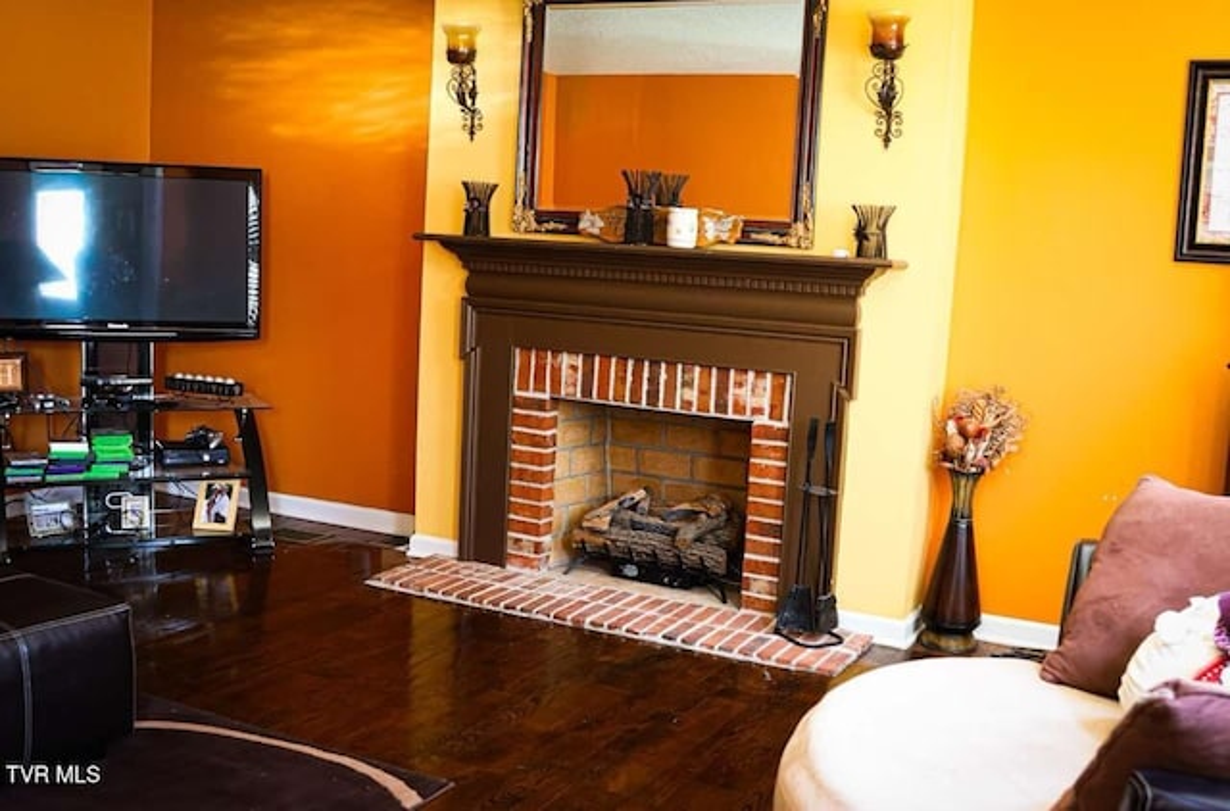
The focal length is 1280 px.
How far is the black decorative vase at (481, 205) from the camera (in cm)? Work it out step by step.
Opposite edges: (480, 181), (476, 236)
Physical size: about 20.2 cm
Size in pixels = sqrt((480 - 476)^2 + (236 - 181)^2) = 55 px
Depth = focal length * physical size / size in pixels = 1280 * 20.2 / 55 = 470.1 cm
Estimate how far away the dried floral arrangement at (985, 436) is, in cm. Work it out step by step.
Opposite edges: (939, 432), (1022, 432)
Physical size: about 26.4 cm
Size in pixels = 1022 - 939 = 83 px
Depth = focal length * physical size / size in pixels = 1280 * 26.4 / 83 = 407.1 cm
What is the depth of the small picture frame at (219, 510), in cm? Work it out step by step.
Opposite edges: (216, 480), (216, 534)
Physical size: about 21.3 cm
Size in pixels = 534 - 480 = 54 px
Depth = focal length * physical size / size in pixels = 1280 * 21.3 / 54 = 504.9 cm
